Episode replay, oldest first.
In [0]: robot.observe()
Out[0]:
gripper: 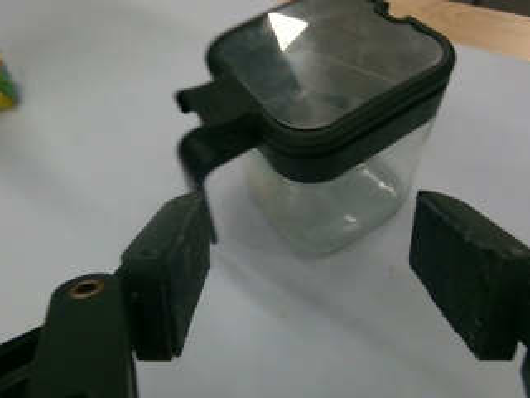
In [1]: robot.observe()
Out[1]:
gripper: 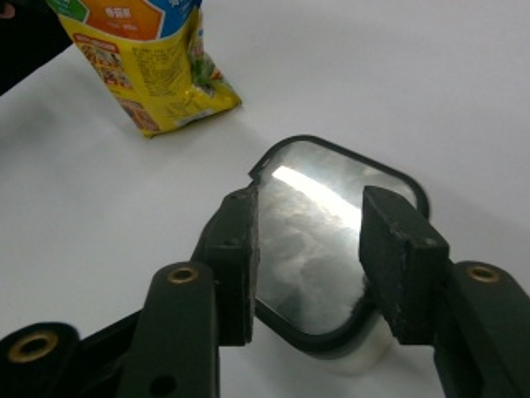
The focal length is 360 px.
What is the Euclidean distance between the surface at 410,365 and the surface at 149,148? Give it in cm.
26.4
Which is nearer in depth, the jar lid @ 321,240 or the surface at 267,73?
jar lid @ 321,240
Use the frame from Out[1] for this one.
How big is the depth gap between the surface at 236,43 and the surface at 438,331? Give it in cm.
29.7
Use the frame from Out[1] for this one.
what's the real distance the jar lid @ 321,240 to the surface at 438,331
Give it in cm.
6.6
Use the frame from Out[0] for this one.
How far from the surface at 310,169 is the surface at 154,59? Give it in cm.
22.2
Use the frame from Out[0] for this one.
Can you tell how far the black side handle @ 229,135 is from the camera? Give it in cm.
11.7
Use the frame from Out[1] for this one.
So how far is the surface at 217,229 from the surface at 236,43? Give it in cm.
33.2
